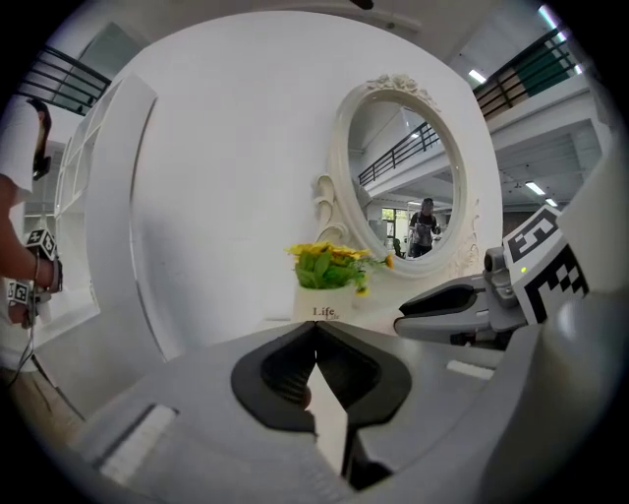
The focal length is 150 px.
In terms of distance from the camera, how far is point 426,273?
0.392 metres

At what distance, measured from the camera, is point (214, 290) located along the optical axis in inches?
18.28

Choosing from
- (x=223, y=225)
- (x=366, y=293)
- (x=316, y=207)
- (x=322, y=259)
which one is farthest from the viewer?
(x=223, y=225)

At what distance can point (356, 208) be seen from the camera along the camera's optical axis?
0.354 metres

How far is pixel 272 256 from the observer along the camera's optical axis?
17.34 inches

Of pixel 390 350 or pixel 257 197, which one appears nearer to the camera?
pixel 390 350

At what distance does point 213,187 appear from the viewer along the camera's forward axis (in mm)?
413

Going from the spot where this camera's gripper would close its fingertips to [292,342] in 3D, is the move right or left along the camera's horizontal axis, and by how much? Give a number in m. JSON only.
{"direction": "left", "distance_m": 0.020}

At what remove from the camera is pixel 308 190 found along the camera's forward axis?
382 millimetres

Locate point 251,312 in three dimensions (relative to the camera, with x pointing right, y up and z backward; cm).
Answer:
(-21.9, -21.3, -47.1)

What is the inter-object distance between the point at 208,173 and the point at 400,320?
62.1cm

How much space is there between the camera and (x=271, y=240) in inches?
16.96

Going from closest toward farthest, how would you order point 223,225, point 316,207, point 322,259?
point 322,259
point 316,207
point 223,225

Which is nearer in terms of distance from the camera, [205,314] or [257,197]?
[257,197]

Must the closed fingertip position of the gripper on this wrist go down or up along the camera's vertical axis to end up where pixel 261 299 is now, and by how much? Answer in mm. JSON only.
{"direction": "down", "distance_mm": 108}

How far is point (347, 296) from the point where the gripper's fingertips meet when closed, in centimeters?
18.4

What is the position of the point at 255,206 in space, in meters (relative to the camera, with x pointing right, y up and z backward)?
(-0.175, 0.133, -0.412)

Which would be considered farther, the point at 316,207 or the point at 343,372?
the point at 316,207

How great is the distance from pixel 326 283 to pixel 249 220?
12.11 inches

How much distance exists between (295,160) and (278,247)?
253mm

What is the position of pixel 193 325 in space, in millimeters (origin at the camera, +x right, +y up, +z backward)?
(-519, -318, -491)

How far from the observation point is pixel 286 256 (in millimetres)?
438

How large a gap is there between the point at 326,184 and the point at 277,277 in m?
0.303

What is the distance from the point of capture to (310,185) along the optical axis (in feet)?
1.245

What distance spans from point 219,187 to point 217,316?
46.4 cm

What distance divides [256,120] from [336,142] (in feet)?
0.869

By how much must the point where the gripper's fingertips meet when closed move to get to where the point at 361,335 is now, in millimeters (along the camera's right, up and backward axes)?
(20, 3, 31)
